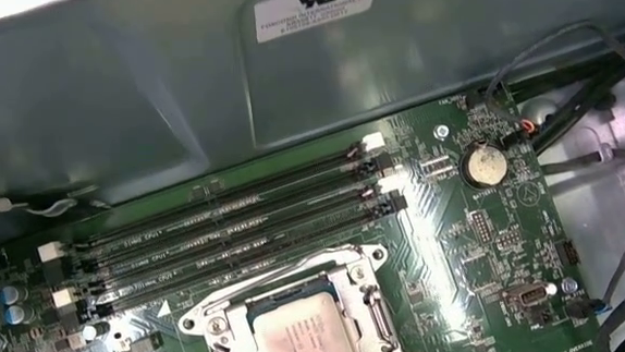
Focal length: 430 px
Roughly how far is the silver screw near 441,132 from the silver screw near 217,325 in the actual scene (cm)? 14.3cm
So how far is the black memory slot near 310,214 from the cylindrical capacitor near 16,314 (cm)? 13.6cm
